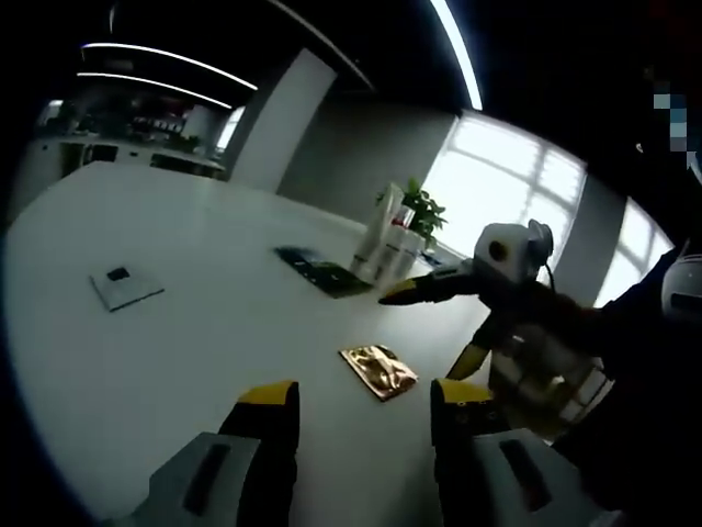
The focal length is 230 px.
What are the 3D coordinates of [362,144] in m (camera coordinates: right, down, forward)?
(0.008, -1.759, 2.734)

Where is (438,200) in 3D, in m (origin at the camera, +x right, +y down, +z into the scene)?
(0.848, -0.849, 2.389)

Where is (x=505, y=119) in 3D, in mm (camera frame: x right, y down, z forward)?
(1710, -1881, 1895)

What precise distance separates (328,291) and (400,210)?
246 millimetres

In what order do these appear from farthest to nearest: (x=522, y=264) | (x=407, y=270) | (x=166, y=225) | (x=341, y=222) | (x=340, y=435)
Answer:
(x=341, y=222)
(x=407, y=270)
(x=166, y=225)
(x=522, y=264)
(x=340, y=435)

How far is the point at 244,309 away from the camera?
0.629 ft

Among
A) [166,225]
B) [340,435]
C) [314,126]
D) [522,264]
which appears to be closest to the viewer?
[340,435]

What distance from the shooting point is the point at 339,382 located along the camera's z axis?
166mm

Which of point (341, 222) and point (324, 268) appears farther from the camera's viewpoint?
point (341, 222)

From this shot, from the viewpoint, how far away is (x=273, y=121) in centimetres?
213.7

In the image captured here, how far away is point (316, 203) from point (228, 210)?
9.009 feet

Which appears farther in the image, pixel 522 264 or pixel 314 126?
pixel 314 126

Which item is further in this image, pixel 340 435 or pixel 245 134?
pixel 245 134

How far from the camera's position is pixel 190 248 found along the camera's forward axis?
9.11 inches

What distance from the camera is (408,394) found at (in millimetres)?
186

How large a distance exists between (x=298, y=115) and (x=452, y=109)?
6.284 ft

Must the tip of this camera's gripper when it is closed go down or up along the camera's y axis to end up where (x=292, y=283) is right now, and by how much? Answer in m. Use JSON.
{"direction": "up", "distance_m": 0.042}

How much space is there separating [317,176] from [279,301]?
321.4 centimetres

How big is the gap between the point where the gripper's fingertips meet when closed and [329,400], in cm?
4.5

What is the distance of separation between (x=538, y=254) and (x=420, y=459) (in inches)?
8.38

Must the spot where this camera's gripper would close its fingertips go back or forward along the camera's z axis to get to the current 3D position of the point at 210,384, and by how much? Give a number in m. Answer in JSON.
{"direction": "back", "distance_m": 0.018}

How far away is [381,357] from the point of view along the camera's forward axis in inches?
8.78

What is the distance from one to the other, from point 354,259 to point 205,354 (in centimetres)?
34.3

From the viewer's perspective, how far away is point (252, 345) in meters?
0.16

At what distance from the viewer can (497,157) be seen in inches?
79.68

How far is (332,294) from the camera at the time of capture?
1.027 feet

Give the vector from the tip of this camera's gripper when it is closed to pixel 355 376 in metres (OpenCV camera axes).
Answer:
(-0.002, 0.033, 0.058)
